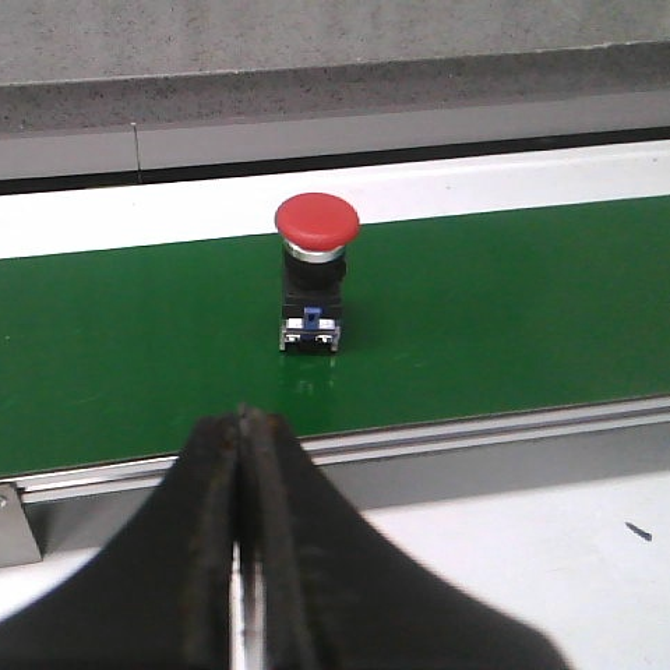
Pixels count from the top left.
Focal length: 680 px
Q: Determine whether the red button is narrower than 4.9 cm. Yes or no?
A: Yes.
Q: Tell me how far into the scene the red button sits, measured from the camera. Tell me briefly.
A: Approximately 30.3 cm.
